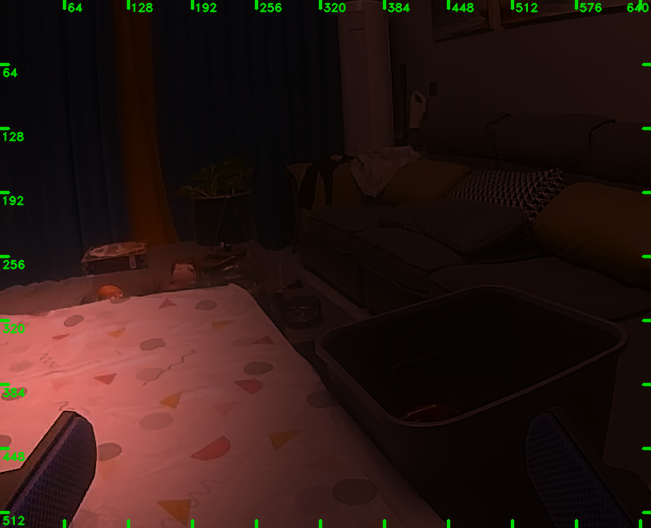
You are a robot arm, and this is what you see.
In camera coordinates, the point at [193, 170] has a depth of 11.0 feet.
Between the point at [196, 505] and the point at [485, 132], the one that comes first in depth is the point at [196, 505].
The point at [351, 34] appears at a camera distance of 11.0 feet.
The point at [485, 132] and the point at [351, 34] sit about 4.4 feet from each other.
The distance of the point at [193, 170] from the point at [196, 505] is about 10.6 feet.
